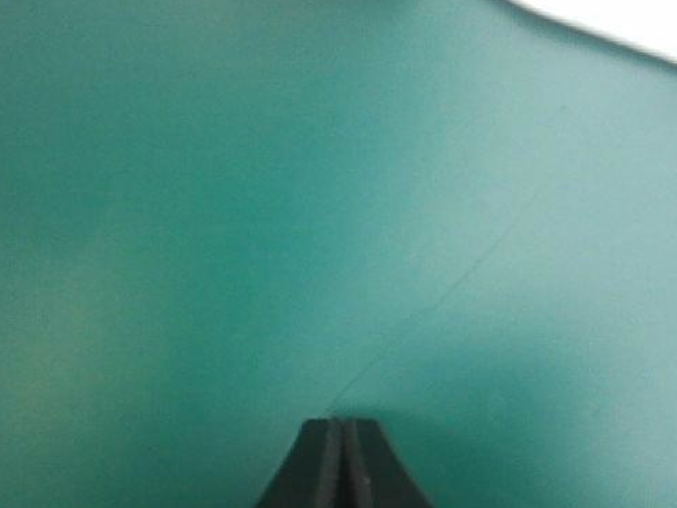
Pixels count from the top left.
the white T-shirt @ [666, 21] left/right from fingers - 2.1 inches to the right
Camera frame vertical offset sign from the gripper's centerline for the white T-shirt @ [666, 21] - up
gripper approach offset of the white T-shirt @ [666, 21] - 0.7 inches
